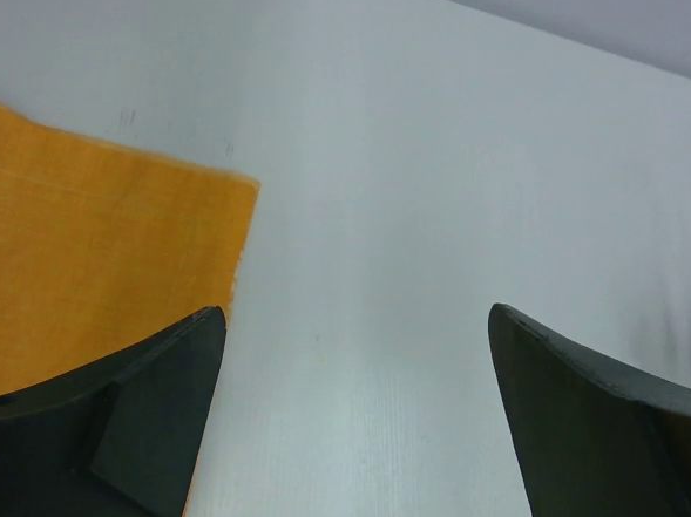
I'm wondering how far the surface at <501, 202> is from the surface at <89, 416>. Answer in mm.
514
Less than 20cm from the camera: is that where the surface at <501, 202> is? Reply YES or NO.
NO.
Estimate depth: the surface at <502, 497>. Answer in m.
0.448
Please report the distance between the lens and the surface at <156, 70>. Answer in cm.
43.5
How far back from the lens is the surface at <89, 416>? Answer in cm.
7.6
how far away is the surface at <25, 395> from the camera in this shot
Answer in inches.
2.9
